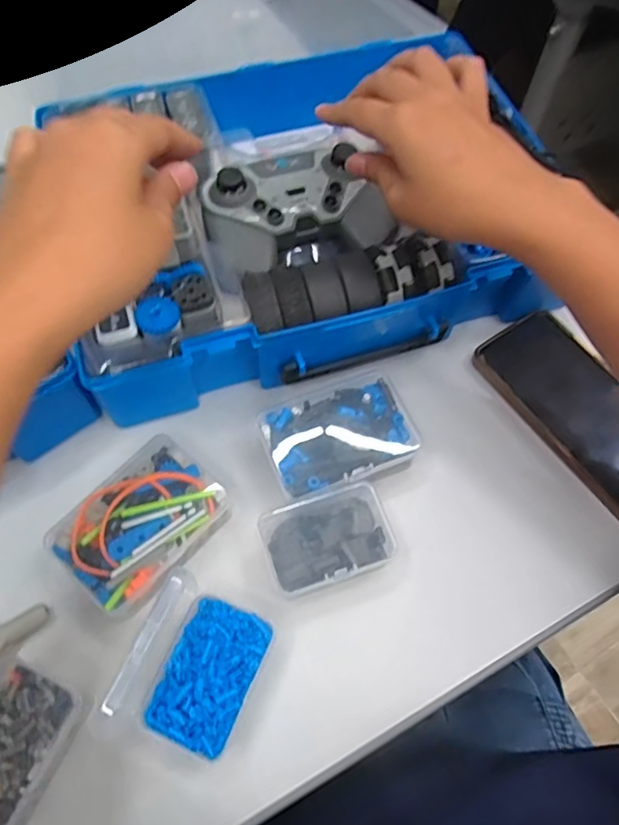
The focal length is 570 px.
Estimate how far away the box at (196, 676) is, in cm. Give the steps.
Endpoints: (225, 601), (158, 735)
True size ~ 8.3 cm
Apparent size = sqrt((225 - 158)**2 + (735 - 601)**2) = 150 px
Distance from the camera = focal length * true size / apparent size = 570 * 8.3 / 150 = 31.5 cm
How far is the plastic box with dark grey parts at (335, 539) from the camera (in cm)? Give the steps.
Endpoints: (268, 559), (387, 519)
True size ~ 7.8 cm
Apparent size = sqrt((387 - 268)**2 + (559 - 519)**2) = 126 px
Distance from the camera = focal length * true size / apparent size = 570 * 7.8 / 126 = 35.3 cm
